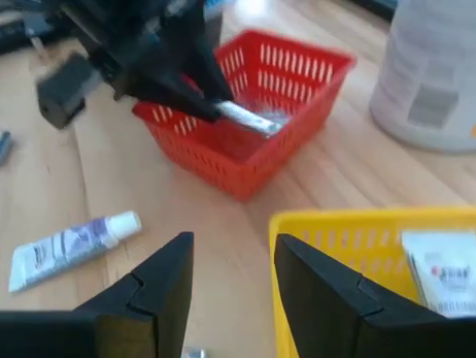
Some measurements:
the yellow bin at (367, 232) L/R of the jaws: right
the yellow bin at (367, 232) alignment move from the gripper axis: 7.4 cm right / 3.0 cm down
